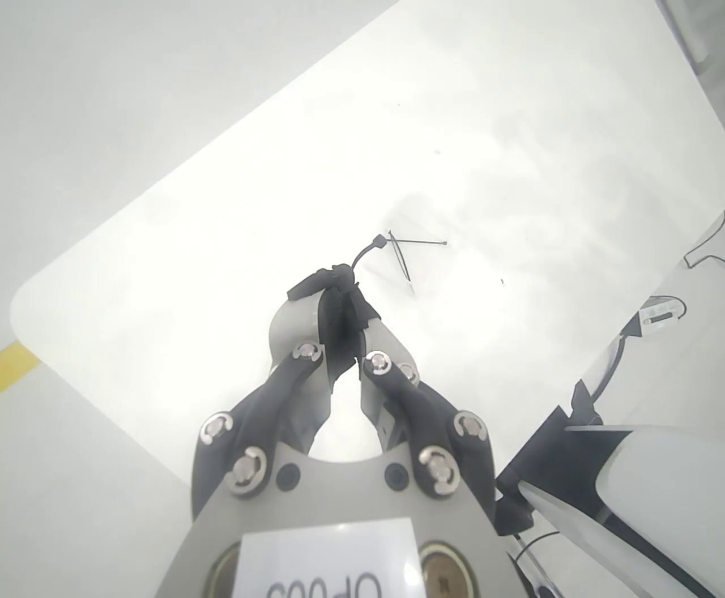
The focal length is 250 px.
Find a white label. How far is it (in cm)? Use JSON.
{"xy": [371, 559], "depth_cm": 4.9}
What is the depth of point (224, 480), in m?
0.061
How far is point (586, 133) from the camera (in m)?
0.398
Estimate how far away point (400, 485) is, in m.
0.060
